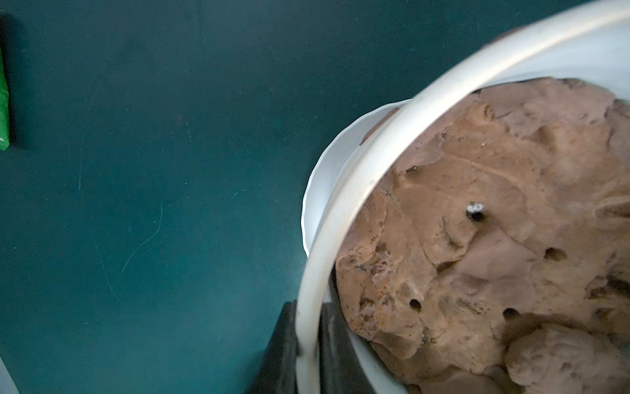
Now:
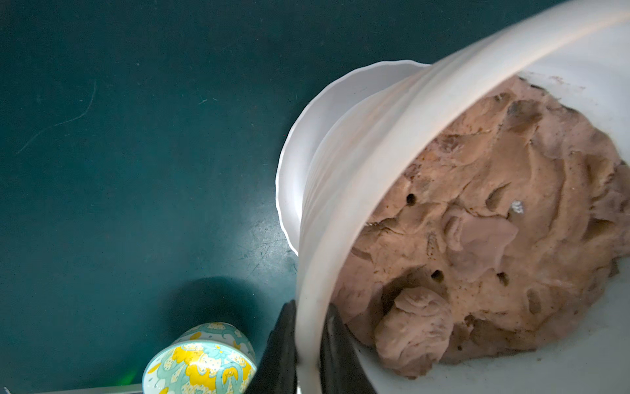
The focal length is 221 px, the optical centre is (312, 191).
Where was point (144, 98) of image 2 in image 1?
[194, 206]
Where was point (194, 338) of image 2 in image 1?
out of view
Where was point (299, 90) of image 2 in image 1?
[307, 160]
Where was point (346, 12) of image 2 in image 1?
[328, 86]
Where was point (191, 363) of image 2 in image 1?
out of view
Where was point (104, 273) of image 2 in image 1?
[188, 358]
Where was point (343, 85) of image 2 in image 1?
[342, 143]
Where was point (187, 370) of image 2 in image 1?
out of view
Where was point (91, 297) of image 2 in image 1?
[182, 382]
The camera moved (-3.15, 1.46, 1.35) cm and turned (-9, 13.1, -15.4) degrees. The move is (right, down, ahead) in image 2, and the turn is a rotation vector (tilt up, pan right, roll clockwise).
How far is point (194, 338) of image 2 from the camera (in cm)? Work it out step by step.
Match in image 1: out of view, so can't triangulate
Depth by eye ≈ 23.0 cm
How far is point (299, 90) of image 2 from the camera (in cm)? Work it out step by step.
Match in image 1: (307, 160)
Lens distortion: small, but non-square pixels can throw off triangulation
Depth by eye ≈ 20.5 cm
